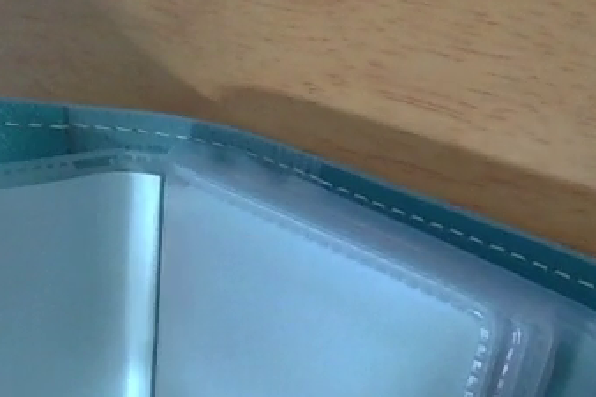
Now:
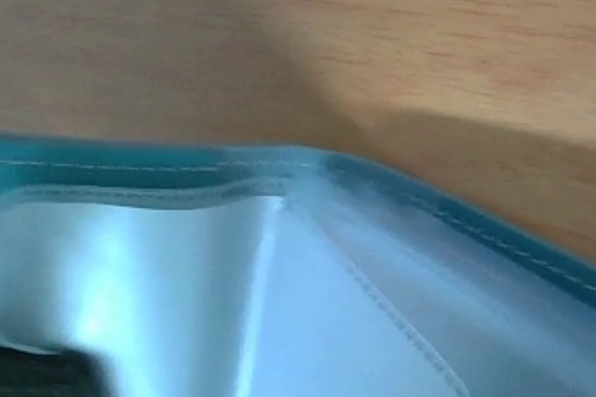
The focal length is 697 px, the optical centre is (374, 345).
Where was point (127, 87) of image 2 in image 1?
out of view
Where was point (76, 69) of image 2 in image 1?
out of view
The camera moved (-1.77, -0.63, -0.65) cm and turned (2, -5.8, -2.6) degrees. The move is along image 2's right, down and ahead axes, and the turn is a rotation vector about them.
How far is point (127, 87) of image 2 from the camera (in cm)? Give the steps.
Match in image 1: out of view, so can't triangulate
Depth: about 15.3 cm
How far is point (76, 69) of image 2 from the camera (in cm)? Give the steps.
Match in image 1: out of view, so can't triangulate
Depth: about 16.2 cm
